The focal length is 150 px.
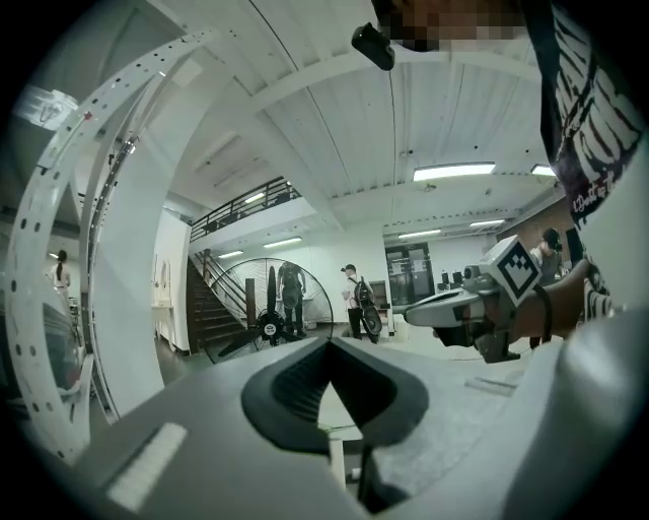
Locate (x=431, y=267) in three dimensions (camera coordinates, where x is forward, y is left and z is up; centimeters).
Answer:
(465.0, -363.9, -25.2)

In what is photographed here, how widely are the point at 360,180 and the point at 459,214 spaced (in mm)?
3386

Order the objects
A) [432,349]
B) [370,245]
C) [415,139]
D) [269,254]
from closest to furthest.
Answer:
1. [415,139]
2. [432,349]
3. [370,245]
4. [269,254]

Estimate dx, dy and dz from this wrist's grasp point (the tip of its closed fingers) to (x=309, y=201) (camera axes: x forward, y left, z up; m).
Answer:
(2.219, 0.256, 0.984)

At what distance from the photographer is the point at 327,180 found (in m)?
2.180

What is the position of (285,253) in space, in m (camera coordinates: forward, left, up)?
(4.067, 1.083, 0.186)

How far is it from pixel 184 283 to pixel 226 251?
2.691 m

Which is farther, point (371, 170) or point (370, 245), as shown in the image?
point (370, 245)

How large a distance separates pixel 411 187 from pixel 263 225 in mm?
2928

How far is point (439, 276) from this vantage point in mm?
4483

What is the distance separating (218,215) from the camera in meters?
4.117

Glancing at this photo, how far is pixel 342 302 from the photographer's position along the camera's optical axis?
347.9 cm

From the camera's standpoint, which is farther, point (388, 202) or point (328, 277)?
point (328, 277)

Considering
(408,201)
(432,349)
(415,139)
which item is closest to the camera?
(415,139)

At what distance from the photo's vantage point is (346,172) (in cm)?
202.6

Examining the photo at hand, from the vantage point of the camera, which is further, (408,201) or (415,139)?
(408,201)

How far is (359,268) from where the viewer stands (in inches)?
137.93

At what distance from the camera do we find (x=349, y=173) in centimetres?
204.1

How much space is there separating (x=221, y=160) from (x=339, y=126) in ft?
16.464

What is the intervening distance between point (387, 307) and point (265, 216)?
3225 millimetres

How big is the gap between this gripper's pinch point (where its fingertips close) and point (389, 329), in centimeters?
337.9

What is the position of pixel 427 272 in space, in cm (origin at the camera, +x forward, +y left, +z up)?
(485.8, -362.5, -44.2)

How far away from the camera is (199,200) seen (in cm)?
467.6

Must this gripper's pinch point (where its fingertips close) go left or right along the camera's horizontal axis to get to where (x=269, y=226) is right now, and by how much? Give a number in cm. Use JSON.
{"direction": "left", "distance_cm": 119.7}

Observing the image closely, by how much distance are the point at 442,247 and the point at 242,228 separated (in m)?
6.096

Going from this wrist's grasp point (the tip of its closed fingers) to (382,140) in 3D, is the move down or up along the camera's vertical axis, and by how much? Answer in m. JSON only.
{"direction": "up", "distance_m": 1.462}

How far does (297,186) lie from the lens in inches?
75.59
